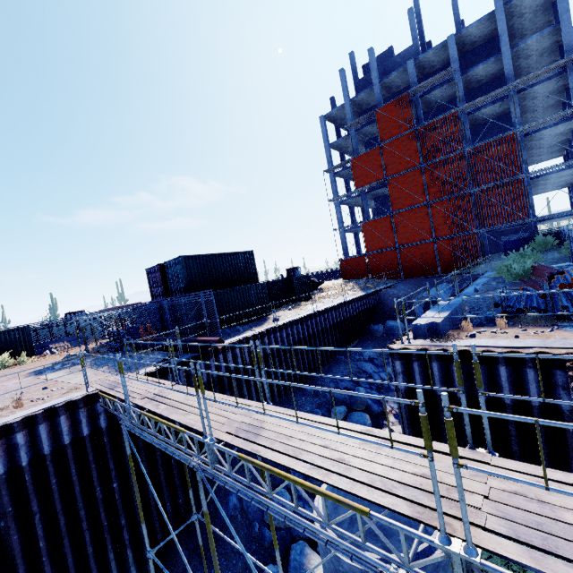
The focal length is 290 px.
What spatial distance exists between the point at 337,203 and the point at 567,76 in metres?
23.9

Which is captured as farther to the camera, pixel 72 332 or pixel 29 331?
pixel 72 332

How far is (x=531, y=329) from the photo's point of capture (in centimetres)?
795

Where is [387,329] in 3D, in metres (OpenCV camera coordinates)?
(8.25, 3.55, 23.45)

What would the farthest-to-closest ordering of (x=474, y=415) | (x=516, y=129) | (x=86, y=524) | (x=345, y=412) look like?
(x=516, y=129)
(x=345, y=412)
(x=86, y=524)
(x=474, y=415)

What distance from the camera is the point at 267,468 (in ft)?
13.7

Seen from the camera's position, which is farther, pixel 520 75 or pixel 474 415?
pixel 520 75

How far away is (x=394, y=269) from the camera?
34.1m

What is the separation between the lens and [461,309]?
433 inches

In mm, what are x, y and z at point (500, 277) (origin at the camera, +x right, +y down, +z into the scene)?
(14969, -656, 20000)

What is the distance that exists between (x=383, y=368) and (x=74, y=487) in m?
16.8

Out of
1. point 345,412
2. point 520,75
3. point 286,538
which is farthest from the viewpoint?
point 520,75

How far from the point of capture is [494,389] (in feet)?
23.3

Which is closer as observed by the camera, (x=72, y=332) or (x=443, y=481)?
(x=443, y=481)

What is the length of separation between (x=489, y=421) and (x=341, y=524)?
5300mm

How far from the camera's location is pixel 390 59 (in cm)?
3666

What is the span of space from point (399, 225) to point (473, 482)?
33.0 metres

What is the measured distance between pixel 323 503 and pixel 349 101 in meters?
43.4

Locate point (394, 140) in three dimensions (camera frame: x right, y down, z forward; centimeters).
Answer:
(1205, -1635, 3200)

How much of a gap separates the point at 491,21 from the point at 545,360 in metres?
37.6

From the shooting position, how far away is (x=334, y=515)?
842cm

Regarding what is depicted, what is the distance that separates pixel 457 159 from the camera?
28422mm

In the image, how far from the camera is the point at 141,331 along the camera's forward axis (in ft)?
56.7
